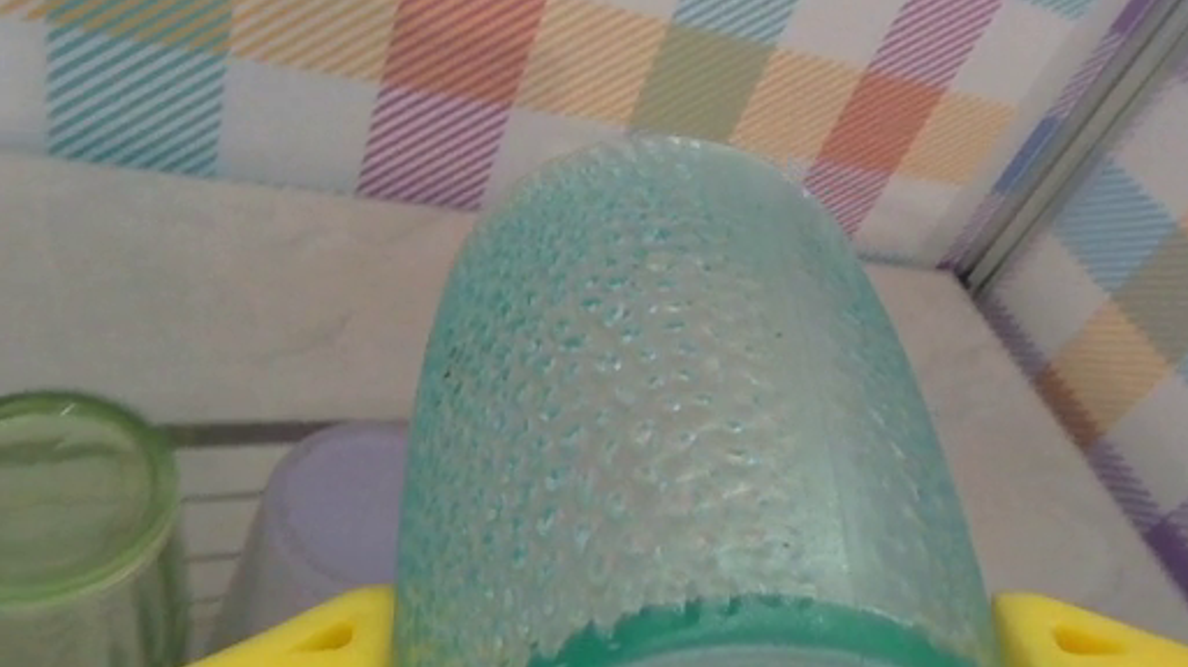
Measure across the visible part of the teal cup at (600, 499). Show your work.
Real span ≈ 5.2 cm
Endpoints: (404, 499), (957, 499)
Apparent span = 957 - 404 = 553 px
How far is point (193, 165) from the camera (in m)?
0.567
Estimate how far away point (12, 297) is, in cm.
44.7
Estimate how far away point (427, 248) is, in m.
0.599
